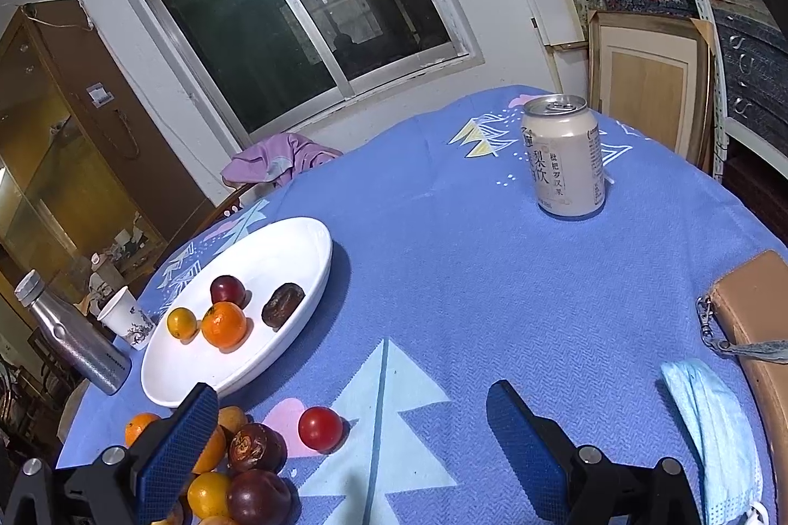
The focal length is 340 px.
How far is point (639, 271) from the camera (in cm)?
15.9
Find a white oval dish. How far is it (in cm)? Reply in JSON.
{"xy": [292, 252], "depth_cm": 37.5}
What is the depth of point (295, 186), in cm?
56.5
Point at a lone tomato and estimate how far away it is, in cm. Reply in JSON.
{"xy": [320, 429], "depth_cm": 18.3}
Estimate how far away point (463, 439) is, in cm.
16.0
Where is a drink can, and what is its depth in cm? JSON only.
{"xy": [565, 156], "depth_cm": 19.3}
